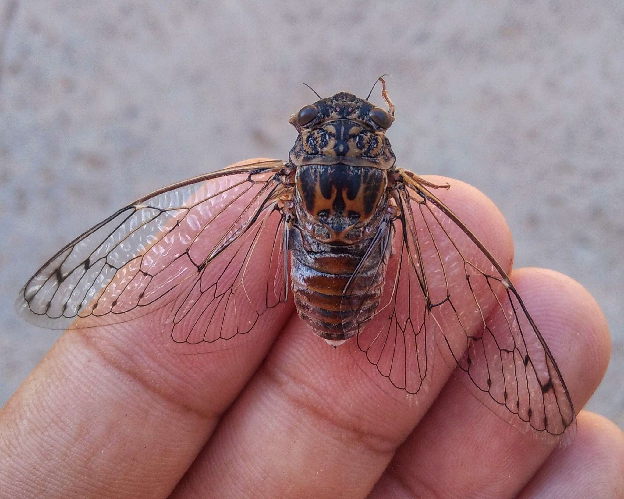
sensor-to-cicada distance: 8.5 cm
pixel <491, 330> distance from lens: 8.8 cm
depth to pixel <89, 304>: 8.9 cm
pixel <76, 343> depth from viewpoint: 9.2 cm
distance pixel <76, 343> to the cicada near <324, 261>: 2.8 cm
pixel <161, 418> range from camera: 9.3 cm
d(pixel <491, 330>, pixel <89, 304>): 4.1 cm
